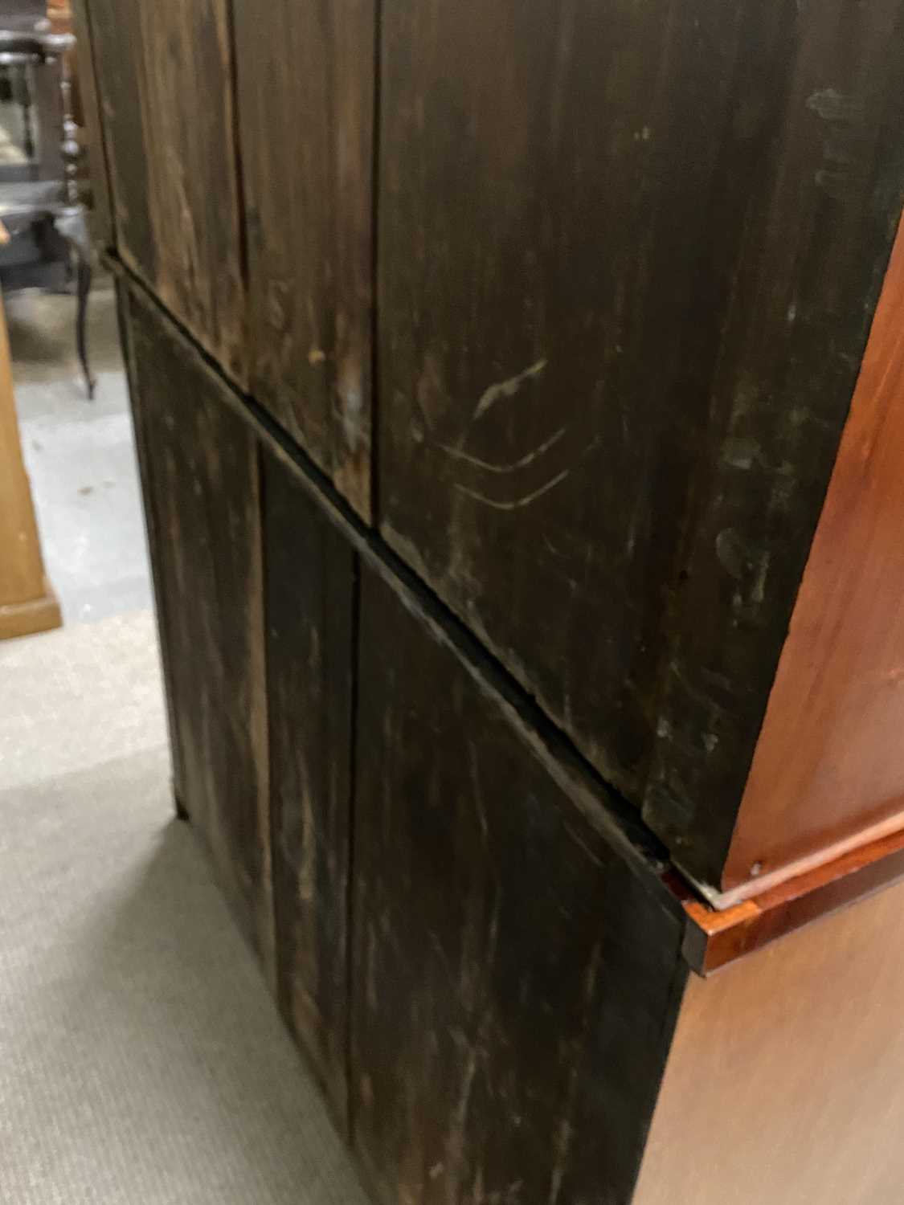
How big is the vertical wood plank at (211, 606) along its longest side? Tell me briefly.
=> The physical length of the vertical wood plank at (211, 606) comes to roughly 0.8 metres.
